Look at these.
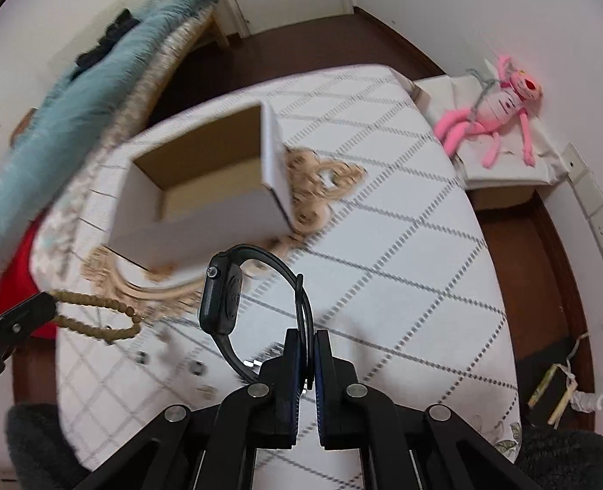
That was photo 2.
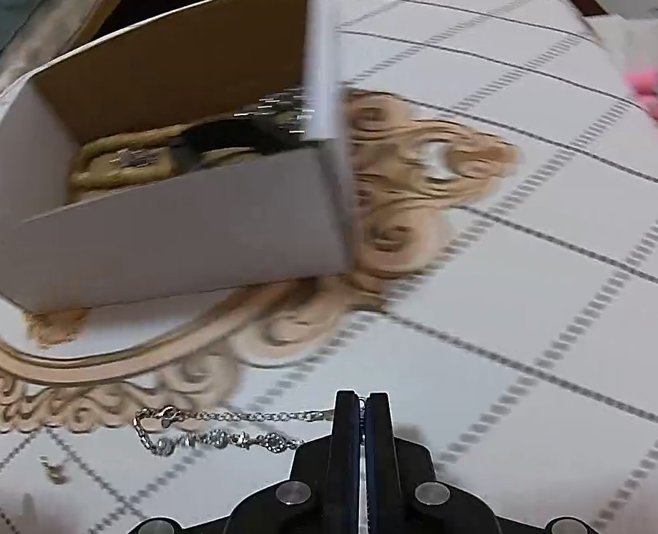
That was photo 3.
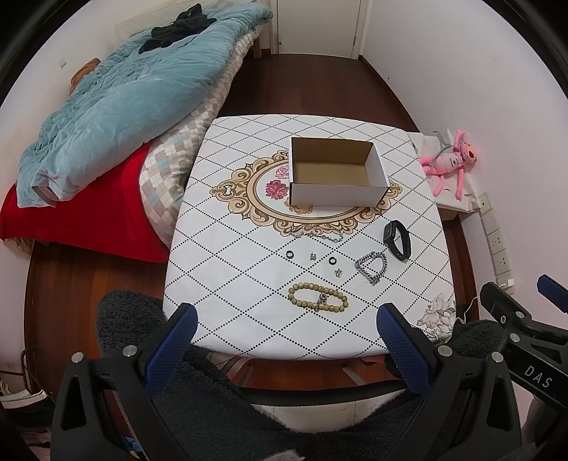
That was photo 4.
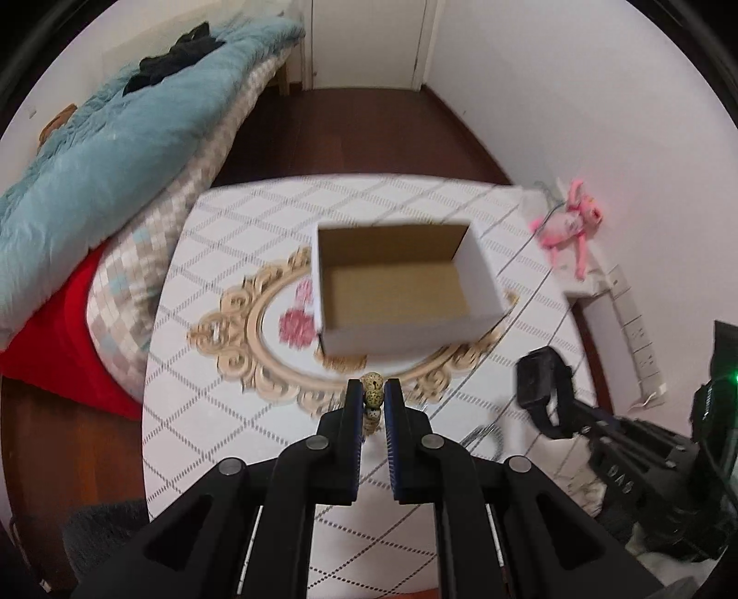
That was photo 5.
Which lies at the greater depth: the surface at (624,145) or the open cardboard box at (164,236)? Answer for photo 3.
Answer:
the surface at (624,145)
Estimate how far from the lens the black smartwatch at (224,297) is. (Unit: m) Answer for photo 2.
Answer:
approx. 0.112 m
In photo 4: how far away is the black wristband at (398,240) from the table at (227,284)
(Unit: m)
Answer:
approx. 0.323 m
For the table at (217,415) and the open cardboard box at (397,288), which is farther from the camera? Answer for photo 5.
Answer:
the open cardboard box
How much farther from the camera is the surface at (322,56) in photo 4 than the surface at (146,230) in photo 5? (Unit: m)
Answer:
1.327 m
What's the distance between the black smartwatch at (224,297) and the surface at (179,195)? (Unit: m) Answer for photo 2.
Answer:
approx. 0.233 m
